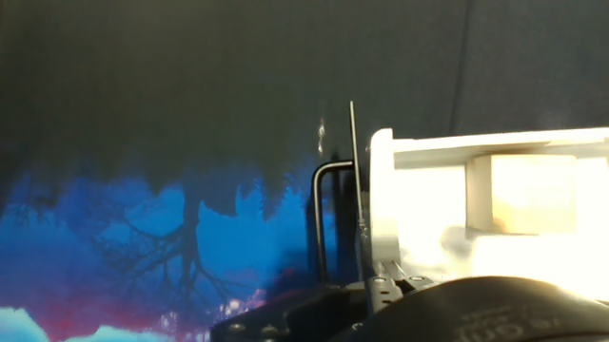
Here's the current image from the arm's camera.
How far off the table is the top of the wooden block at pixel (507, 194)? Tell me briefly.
The top of the wooden block at pixel (507, 194) is 0.151 metres above the table.
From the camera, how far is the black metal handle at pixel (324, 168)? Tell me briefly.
Along the camera's viewing axis, the black metal handle at pixel (324, 168) is 0.398 metres out.
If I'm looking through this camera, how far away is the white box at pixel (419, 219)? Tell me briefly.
The white box at pixel (419, 219) sits 0.306 metres from the camera.
